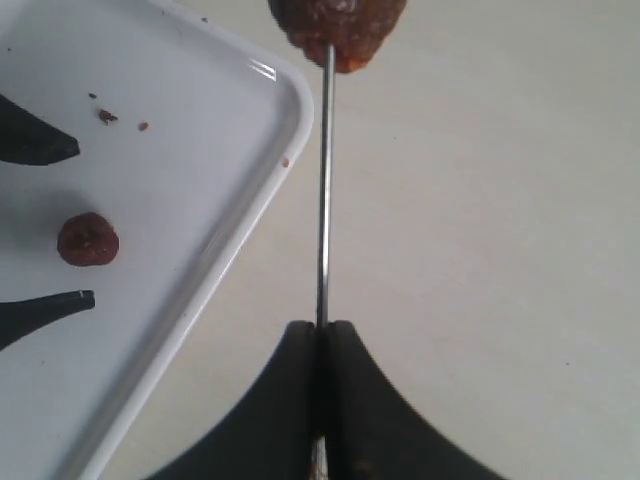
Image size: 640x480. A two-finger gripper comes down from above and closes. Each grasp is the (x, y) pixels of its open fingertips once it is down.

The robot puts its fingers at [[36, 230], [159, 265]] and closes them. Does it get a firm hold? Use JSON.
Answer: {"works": true}

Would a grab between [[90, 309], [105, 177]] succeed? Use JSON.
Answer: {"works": false, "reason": "blocked"}

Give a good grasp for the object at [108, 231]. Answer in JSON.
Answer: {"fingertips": [[50, 256], [144, 228]]}

